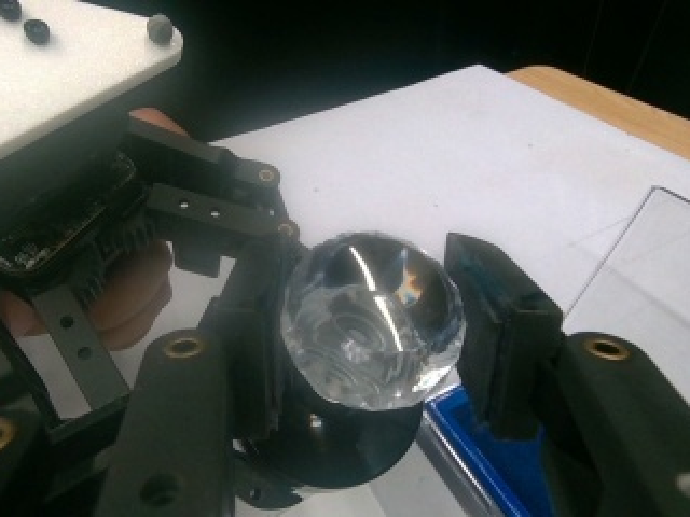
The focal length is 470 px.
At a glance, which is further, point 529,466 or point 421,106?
point 421,106

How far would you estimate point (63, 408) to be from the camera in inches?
9.53

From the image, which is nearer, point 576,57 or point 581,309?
point 581,309

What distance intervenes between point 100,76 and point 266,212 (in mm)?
70

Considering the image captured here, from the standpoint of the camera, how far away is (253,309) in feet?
0.247

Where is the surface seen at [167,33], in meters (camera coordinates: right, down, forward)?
(-0.039, -0.049, 0.100)

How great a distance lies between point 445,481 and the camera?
20.6 centimetres

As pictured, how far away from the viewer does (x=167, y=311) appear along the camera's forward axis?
28.9cm

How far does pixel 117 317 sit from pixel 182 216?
0.176 feet

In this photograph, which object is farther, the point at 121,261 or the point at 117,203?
the point at 121,261

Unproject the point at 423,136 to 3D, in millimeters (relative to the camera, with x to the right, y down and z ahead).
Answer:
(72, -112, 432)

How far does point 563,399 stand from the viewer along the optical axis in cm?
7.1

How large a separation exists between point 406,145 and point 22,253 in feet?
1.132

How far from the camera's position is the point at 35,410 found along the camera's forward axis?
0.109m

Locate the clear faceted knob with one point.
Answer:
(369, 322)

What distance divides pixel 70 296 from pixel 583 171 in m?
0.372

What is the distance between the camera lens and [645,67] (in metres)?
1.274

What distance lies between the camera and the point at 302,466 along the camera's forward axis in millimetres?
101
